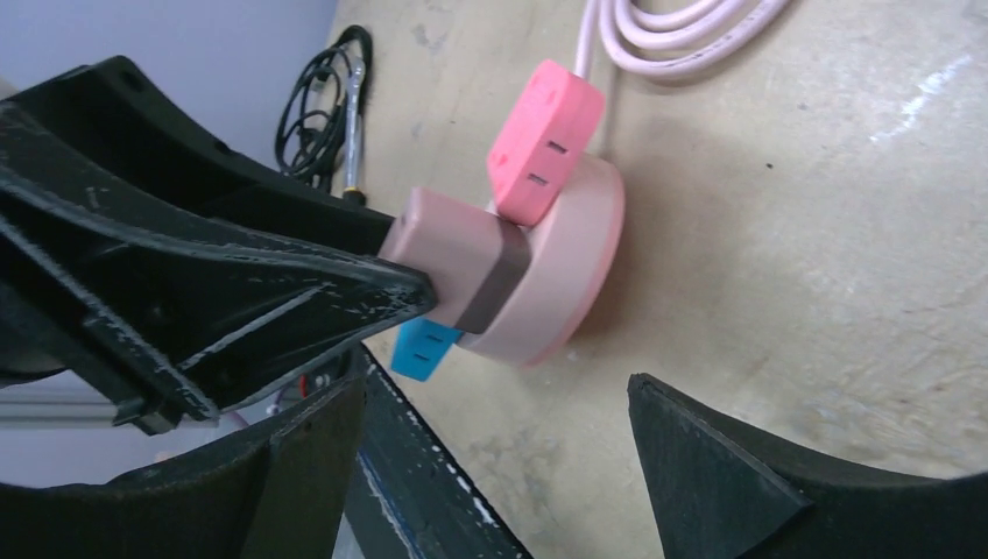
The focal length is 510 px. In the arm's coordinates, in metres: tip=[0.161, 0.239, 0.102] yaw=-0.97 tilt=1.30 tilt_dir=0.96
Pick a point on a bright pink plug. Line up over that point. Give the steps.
Bright pink plug: pixel (557, 113)
Where the gripper would land: (671, 394)
Offset right in the picture ~ 0.021 m (as if seen from straight overhead; perspective puts the point's pixel left of the landing spot)
Offset up in the picture ~ 0.082 m
Picture right, in the arm's axes = (cos(yaw), sin(yaw)) = (cos(-0.97), sin(-0.97)) = (0.565, -0.825)
Picture up, in the arm's axes = (-sin(yaw), cos(yaw)) = (0.825, 0.565)
Move = offset right * picture right + offset up * picture up = 0.021 * (0.565, -0.825) + 0.082 * (0.825, 0.565) = (0.080, 0.029) m
Target = tip + move = (0.161, 0.239) + (0.080, 0.029) = (0.241, 0.268) m
Length of the move = sqrt(0.080**2 + 0.029**2) = 0.085 m
Lined up already (within 0.02 m)? 0.085 >= 0.02, so no
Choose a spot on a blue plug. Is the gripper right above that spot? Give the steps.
Blue plug: pixel (427, 338)
Where the gripper would land: (671, 394)
Offset right in the picture ~ -0.068 m
Offset up in the picture ~ 0.025 m
Picture right, in the arm's axes = (cos(yaw), sin(yaw)) = (cos(-0.97), sin(-0.97)) = (0.565, -0.825)
Picture up, in the arm's axes = (-sin(yaw), cos(yaw)) = (0.825, 0.565)
Move = offset right * picture right + offset up * picture up = -0.068 * (0.565, -0.825) + 0.025 * (0.825, 0.565) = (-0.018, 0.070) m
Target = tip + move = (0.161, 0.239) + (-0.018, 0.070) = (0.143, 0.309) m
Length of the move = sqrt((-0.018)**2 + 0.070**2) = 0.072 m
Lined up (within 0.02 m)? 0.072 >= 0.02, so no
